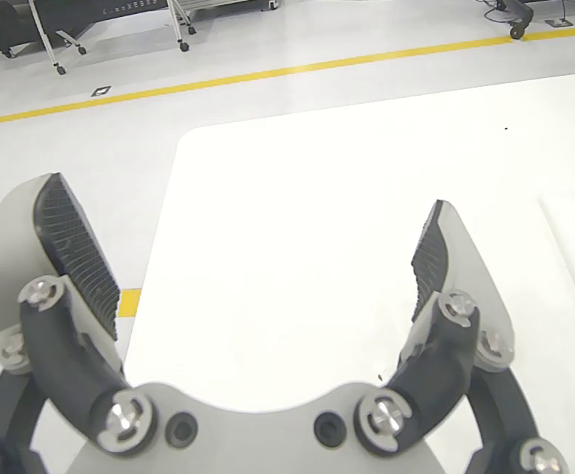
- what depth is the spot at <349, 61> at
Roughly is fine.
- 2.0 m
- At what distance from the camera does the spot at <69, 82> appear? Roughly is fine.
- 2.4 m
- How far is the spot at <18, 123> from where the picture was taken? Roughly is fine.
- 2.1 m
